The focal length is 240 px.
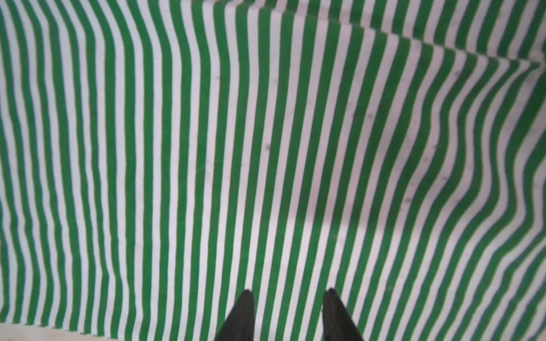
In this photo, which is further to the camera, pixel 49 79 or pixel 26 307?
pixel 26 307

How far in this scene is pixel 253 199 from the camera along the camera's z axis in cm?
13.1

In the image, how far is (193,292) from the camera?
153 millimetres

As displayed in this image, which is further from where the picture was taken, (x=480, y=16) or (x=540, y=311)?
(x=540, y=311)

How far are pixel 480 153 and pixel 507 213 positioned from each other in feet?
0.114

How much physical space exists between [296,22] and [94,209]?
14.7cm

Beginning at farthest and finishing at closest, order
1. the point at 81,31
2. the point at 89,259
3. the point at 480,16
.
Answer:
the point at 89,259 → the point at 81,31 → the point at 480,16

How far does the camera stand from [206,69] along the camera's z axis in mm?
117

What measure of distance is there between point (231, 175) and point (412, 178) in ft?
0.308

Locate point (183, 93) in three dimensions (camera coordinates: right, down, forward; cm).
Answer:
(-4.4, -3.6, 12.1)

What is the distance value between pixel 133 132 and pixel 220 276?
91 millimetres

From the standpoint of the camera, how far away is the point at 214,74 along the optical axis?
4.60 inches

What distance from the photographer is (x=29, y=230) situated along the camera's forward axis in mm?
155

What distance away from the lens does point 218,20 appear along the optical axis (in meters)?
0.110

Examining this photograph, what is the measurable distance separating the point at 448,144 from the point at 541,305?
10.7 cm

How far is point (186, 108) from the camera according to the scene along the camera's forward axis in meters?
0.123

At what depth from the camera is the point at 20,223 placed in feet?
0.507

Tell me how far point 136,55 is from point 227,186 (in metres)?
0.075

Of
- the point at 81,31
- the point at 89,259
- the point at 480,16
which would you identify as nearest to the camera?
the point at 480,16

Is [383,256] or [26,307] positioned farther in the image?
[26,307]

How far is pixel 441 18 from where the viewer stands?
0.099 meters

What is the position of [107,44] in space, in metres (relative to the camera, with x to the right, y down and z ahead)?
(-0.080, -0.058, 0.120)

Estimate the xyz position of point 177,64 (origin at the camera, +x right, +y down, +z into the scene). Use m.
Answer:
(-0.046, -0.048, 0.118)
